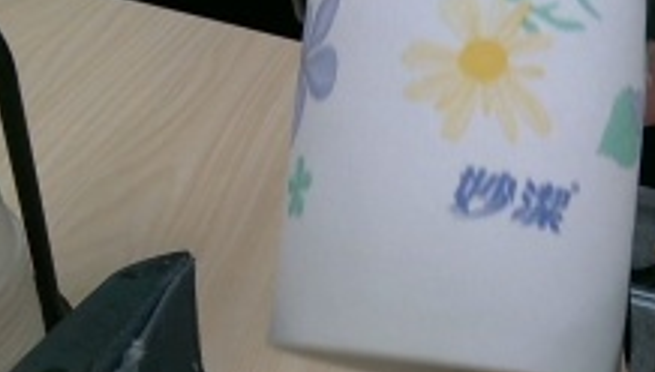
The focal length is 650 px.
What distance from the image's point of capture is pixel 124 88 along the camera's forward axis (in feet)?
1.361

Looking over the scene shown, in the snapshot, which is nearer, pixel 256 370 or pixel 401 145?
pixel 401 145

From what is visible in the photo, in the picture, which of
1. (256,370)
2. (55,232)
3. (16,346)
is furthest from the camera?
(55,232)

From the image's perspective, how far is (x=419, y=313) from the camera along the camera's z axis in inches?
3.32

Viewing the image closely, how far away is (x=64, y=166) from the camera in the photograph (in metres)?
0.342

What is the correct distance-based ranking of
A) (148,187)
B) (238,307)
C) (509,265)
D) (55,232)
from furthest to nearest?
(148,187), (55,232), (238,307), (509,265)

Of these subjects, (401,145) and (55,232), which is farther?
(55,232)

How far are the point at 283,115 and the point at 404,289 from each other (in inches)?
13.42

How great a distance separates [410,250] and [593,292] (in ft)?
0.090

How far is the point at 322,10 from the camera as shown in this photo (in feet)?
0.319

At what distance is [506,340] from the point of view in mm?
84

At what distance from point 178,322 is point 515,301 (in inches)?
1.81

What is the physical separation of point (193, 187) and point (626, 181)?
0.276 meters

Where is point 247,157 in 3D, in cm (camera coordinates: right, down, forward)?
(-4.4, -1.5, 37.5)

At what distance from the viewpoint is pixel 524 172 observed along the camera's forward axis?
0.085 metres

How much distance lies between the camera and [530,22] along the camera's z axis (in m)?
0.085

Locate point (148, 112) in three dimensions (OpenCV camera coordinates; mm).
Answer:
(-105, -42, 398)

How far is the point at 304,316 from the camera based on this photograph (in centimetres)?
9.0

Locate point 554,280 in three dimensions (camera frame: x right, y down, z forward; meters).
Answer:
(0.031, 0.013, 0.086)

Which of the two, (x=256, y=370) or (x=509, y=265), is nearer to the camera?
(x=509, y=265)

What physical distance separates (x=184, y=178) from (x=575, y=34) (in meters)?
0.285

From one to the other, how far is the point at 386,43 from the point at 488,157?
21 millimetres

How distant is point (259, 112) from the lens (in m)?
0.418
